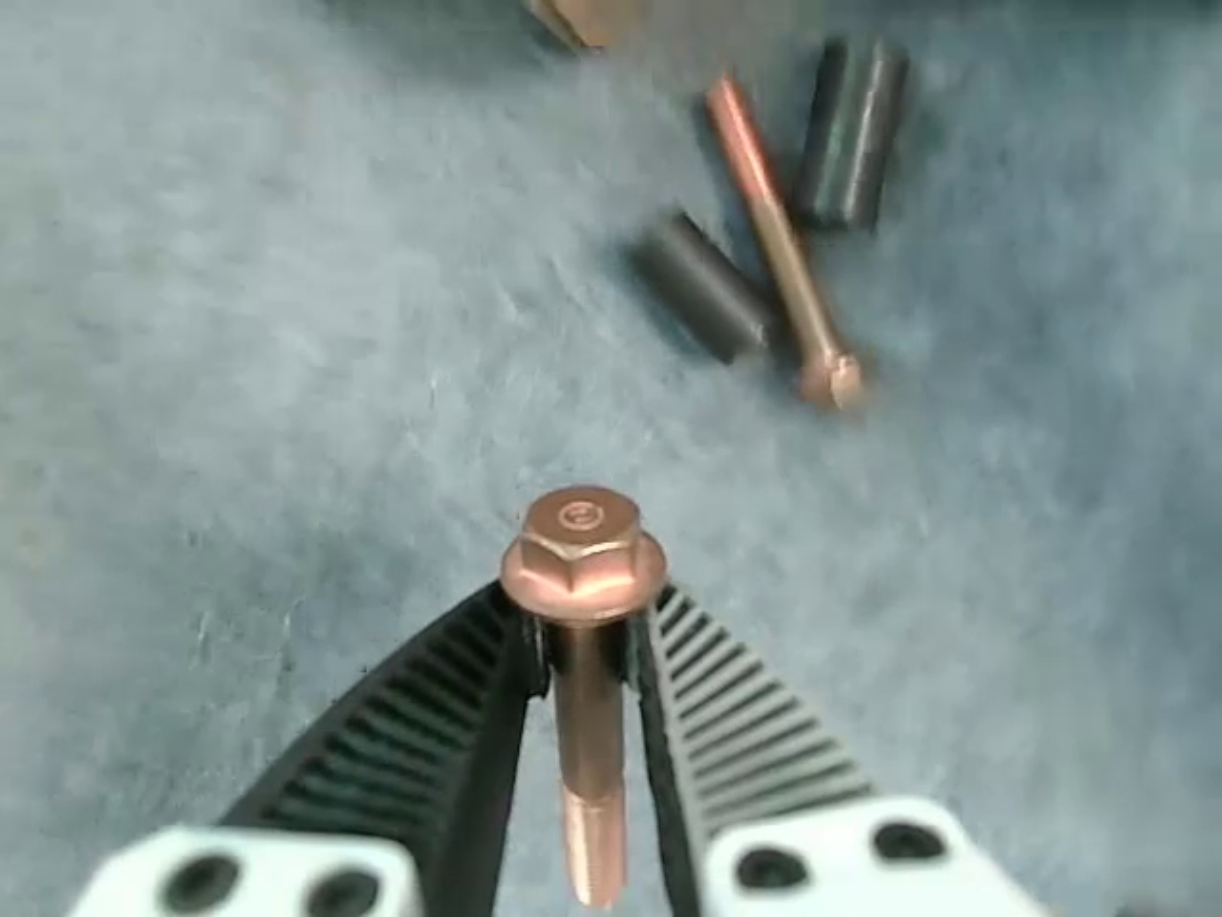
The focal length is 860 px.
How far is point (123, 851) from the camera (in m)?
0.273
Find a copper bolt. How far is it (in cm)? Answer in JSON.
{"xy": [829, 381], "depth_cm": 19.1}
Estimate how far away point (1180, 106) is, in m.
0.182
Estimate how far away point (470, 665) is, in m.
0.107
